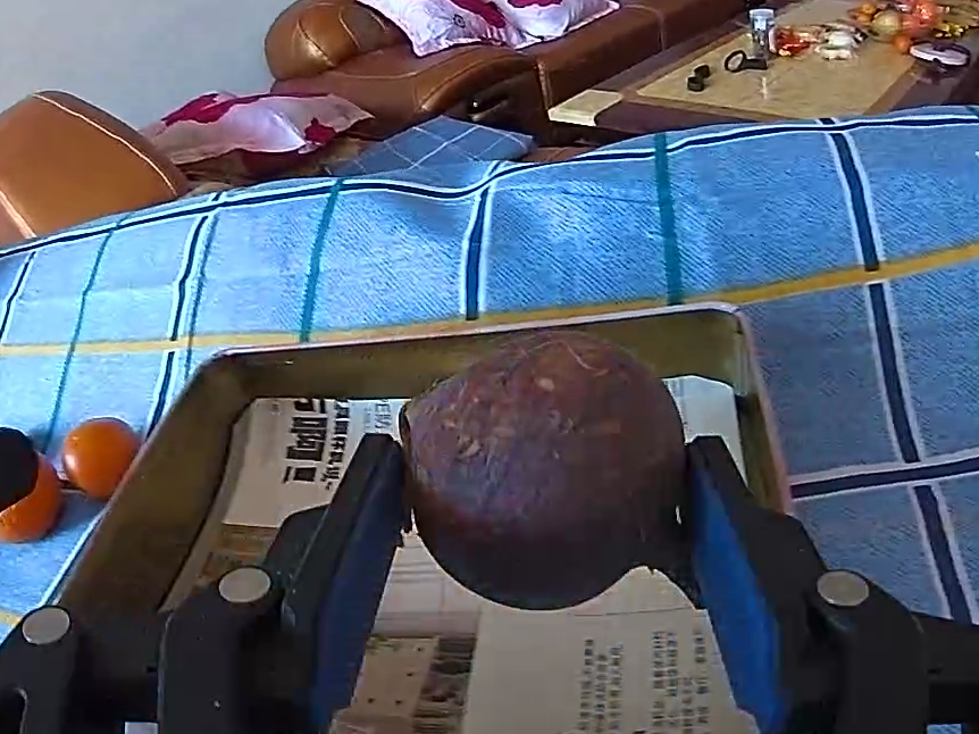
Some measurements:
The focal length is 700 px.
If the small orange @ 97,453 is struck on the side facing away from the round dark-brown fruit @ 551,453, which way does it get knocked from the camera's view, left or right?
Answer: right
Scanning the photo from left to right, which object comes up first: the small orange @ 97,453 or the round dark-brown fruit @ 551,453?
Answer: the small orange
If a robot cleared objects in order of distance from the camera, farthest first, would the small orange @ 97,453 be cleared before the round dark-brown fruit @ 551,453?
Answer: yes
